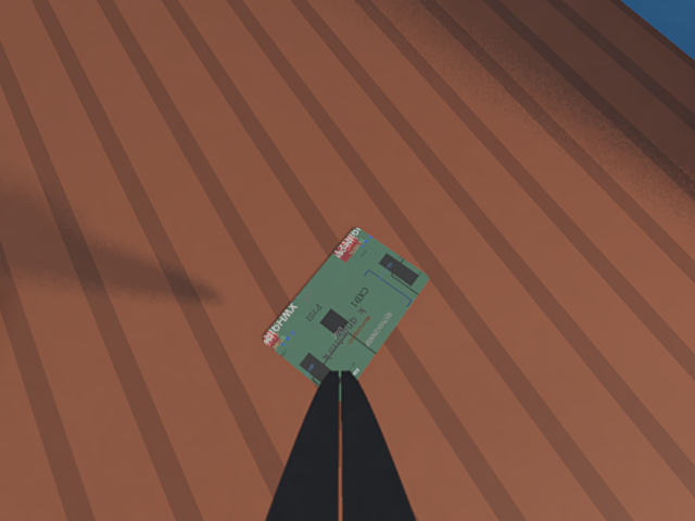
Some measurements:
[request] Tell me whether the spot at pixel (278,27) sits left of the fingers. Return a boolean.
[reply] True
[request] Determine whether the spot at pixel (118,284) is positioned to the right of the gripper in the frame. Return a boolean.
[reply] False
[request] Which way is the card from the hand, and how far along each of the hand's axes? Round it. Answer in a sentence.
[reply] From the current fingertip position, the card is reached by moving 0 cm to the right, 1 cm up and 6 cm forward.
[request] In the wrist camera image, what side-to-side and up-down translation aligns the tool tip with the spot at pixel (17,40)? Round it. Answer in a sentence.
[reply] Aligning the claw with the spot at pixel (17,40) in the gripper's own frame takes 24 cm to the left and 18 cm up.
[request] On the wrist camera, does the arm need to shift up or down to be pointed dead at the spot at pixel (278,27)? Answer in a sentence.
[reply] In this camera frame, the fingers aim at the spot at pixel (278,27) once they move up.
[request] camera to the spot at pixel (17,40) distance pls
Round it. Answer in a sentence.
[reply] The spot at pixel (17,40) has a depth from the camera of 28 cm.
